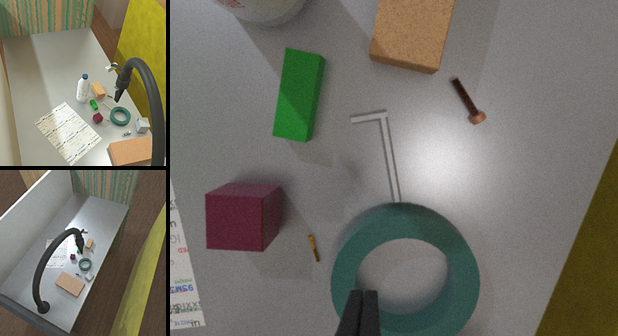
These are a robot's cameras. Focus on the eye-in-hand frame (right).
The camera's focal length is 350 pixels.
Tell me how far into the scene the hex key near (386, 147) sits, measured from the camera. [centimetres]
26.0
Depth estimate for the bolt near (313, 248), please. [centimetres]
27.5
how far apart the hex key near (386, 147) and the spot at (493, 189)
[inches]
3.6
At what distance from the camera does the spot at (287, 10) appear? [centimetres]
23.3
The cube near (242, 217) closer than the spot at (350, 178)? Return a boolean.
True
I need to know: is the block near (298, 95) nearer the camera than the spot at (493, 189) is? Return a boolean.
True
